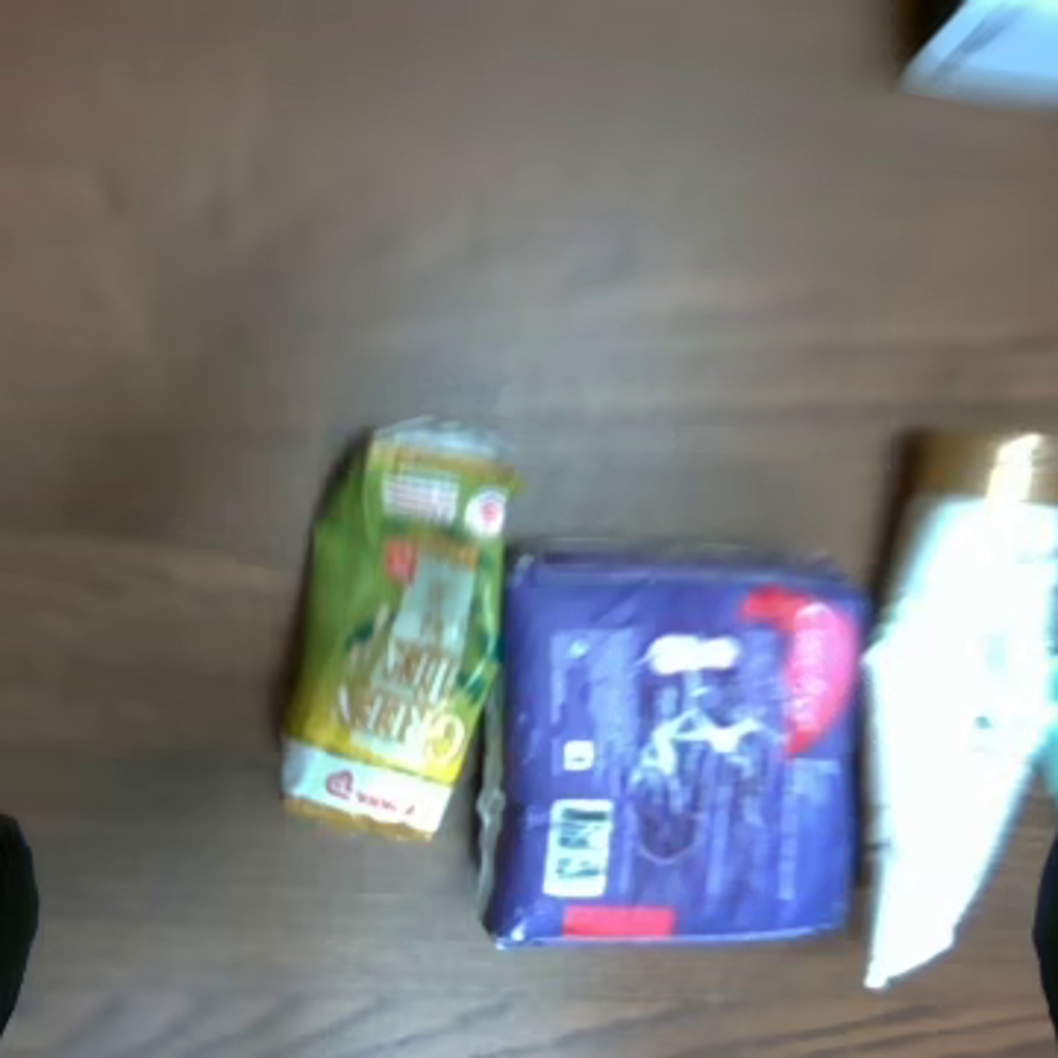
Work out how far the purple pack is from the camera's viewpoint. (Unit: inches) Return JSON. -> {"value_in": 12}
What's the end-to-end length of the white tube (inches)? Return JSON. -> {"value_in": 8}
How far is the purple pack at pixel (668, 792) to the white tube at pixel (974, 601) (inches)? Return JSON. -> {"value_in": 5}
